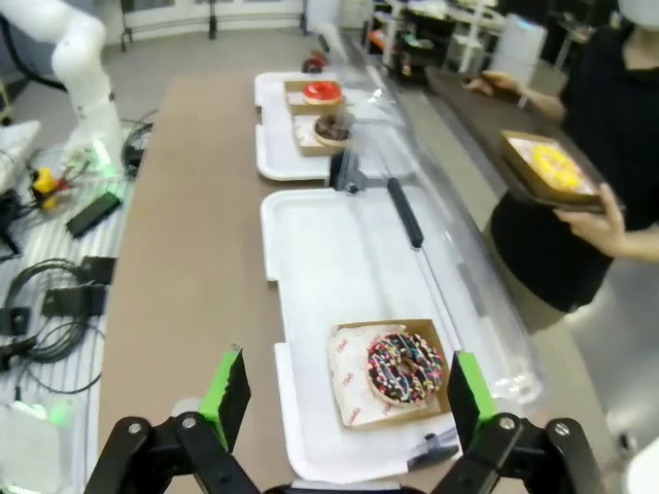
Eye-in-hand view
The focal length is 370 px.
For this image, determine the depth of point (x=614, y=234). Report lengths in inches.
17.5 in
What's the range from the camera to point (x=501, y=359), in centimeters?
29.5 cm
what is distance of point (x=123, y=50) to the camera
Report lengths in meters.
3.237 m
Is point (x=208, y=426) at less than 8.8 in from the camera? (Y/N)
Y
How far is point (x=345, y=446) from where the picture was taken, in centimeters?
39.0 cm
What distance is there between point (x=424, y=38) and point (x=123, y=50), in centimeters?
316.4 cm
